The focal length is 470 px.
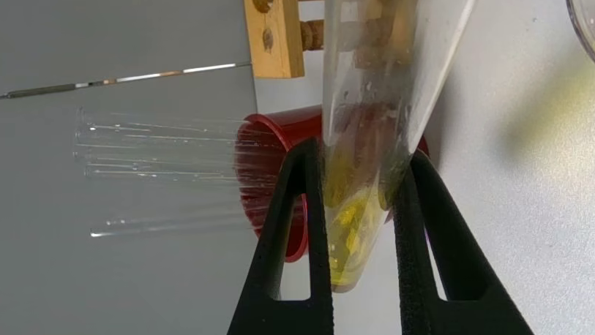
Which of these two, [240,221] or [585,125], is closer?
[585,125]

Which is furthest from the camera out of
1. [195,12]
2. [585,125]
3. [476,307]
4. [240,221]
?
[240,221]

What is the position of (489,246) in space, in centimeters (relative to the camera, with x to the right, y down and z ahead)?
(10.2, 4.2, 24.6)

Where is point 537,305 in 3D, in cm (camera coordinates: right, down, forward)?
(11.9, 6.8, 22.7)

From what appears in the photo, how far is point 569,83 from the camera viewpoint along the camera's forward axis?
190 mm

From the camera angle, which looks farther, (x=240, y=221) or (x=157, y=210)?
(x=240, y=221)

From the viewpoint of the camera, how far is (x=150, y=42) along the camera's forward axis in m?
0.395

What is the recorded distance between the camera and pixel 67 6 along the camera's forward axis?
36.2cm

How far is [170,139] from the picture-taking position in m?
0.420

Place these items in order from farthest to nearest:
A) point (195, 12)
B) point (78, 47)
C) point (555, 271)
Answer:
1. point (195, 12)
2. point (78, 47)
3. point (555, 271)

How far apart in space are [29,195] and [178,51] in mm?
166

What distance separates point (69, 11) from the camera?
363 millimetres

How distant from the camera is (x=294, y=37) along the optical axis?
0.210 meters

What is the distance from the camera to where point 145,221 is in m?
0.426

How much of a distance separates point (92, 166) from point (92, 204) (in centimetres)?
3.3

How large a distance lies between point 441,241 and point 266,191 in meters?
0.192

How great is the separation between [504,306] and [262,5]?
0.611ft

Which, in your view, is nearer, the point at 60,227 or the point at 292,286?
the point at 60,227

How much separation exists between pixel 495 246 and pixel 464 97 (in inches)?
3.12

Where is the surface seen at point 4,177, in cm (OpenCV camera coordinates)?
(-22.4, 0.8, 36.7)

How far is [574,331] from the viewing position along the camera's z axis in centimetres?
21.3

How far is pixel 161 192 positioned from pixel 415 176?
34.7 centimetres

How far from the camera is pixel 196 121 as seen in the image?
428 mm
